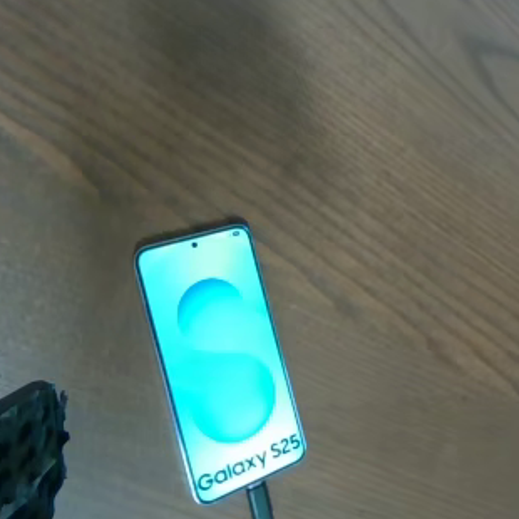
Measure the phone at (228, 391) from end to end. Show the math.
True span ≈ 14.6 cm
Endpoints: (188, 235), (253, 483)
Span in the image = √((253 − 188)² + (483 − 235)²) = 256 px
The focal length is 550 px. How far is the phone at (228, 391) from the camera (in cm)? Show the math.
Distance from the camera = focal length × true span / span in the image = 550 × 14.6 / 256 = 31.4 cm
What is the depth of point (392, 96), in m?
0.40
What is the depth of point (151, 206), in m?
0.31
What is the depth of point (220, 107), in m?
0.34
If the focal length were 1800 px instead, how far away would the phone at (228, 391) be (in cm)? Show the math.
Distance from the camera = focal length × true span / span in the image = 1800 × 14.6 / 256 = 102.7 cm
